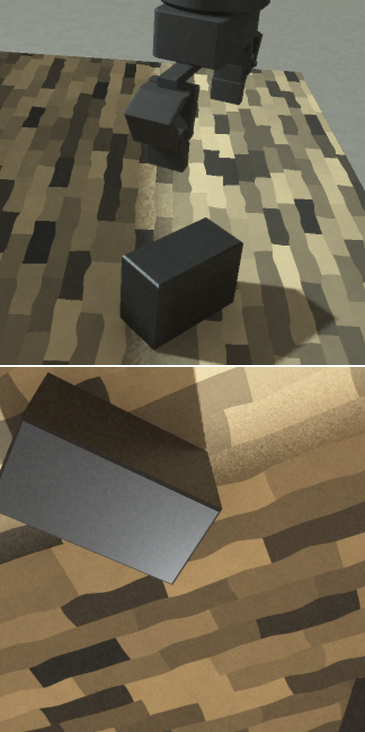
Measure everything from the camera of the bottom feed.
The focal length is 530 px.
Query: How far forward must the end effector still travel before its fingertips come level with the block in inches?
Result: The block: 4.6 inches.
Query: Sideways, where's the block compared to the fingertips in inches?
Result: 0.5 inches left, approximately.
